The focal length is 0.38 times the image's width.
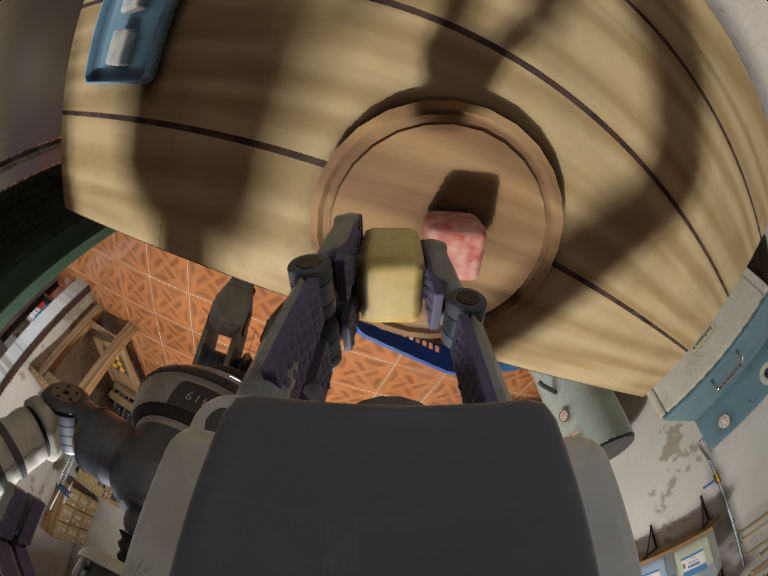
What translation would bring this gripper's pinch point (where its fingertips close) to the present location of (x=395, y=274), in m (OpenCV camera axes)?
(0.001, 0.002, -0.017)

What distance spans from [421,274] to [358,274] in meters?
0.026

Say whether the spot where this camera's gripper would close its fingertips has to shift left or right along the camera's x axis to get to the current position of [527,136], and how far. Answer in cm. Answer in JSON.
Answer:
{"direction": "right", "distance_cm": 10.9}

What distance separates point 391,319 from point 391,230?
0.141 ft

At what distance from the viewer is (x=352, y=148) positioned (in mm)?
201

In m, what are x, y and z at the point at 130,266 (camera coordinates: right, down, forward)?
(-1.485, -0.126, 1.230)

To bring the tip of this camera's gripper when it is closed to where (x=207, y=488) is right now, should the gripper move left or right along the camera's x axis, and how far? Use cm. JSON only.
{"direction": "left", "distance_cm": 1.6}

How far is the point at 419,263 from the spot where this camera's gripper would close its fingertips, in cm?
2.1

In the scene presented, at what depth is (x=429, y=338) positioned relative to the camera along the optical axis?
0.995ft

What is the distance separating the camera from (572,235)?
247 millimetres

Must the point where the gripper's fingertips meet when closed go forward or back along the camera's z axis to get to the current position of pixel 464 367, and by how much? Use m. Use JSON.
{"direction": "back", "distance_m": 0.051}

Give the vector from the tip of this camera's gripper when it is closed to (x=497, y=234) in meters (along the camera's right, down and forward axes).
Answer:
(0.095, -0.039, 0.102)

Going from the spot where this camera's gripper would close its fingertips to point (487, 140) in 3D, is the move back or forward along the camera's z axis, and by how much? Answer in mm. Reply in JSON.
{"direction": "forward", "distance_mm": 58}

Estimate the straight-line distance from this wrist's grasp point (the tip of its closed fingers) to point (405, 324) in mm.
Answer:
173

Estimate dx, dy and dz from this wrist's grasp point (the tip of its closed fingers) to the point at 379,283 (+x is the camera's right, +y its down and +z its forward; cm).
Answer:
(-0.5, 0.5, -1.5)

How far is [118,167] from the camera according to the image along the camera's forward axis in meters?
0.211

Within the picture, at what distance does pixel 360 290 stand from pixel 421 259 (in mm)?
29

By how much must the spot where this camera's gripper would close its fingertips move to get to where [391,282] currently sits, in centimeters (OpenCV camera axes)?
(0.0, 0.5, -1.5)

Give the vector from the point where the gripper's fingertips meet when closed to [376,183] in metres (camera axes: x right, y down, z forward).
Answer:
(-0.009, -0.074, 0.083)

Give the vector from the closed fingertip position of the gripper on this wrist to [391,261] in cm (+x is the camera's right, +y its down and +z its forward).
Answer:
(0.0, -0.3, -1.8)
